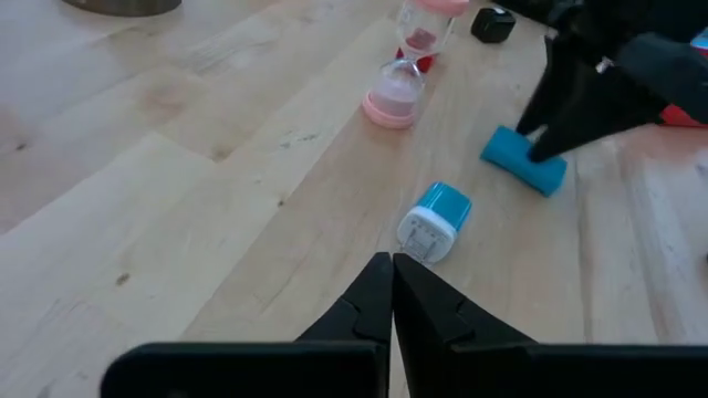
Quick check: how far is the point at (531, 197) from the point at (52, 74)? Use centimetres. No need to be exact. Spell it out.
Thirty-four centimetres.
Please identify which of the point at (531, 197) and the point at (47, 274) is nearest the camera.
The point at (47, 274).
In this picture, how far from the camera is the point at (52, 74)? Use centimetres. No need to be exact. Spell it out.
Twenty-two centimetres.
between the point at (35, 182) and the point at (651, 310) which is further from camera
The point at (651, 310).
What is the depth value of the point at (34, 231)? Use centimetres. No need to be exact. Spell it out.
Sixteen centimetres.
